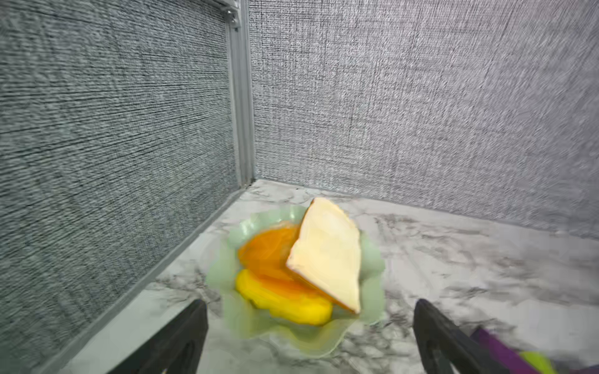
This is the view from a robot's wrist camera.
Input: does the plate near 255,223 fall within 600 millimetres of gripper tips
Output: yes
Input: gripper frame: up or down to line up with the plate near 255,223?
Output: down
